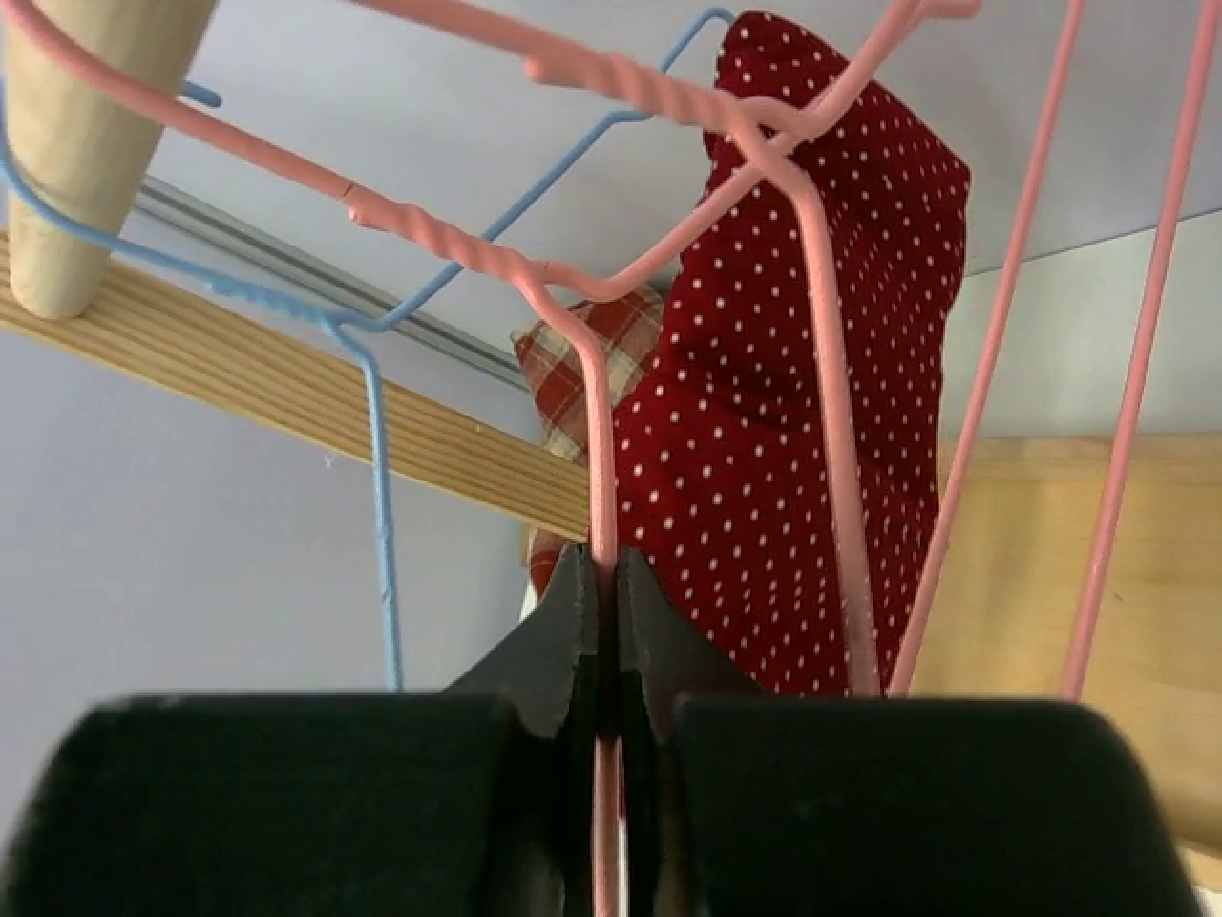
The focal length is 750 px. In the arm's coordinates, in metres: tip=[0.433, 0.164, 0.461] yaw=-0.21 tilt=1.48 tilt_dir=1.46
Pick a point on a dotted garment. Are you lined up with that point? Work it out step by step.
Dotted garment: at (718, 434)
Spot straight below the gripper: (1209, 794)
Error right in the image ≈ -0.044 m
Error up in the image ≈ 0.099 m
Image right, in the arm's axes = (cos(yaw), sin(yaw)) = (cos(-0.21), sin(-0.21)) = (0.978, -0.208)
Image up, in the arm's axes = (-sin(yaw), cos(yaw)) = (0.208, 0.978)
Move = error right * image right + error up * image up = -0.044 * (0.978, -0.208) + 0.099 * (0.208, 0.978) = (-0.022, 0.106) m
Target = tip + move = (0.433, 0.164) + (-0.022, 0.106) = (0.411, 0.270) m
Length of the move = sqrt((-0.022)^2 + 0.106^2) = 0.108 m
Lined up (within 0.02 m)? 0.108 >= 0.02, so no
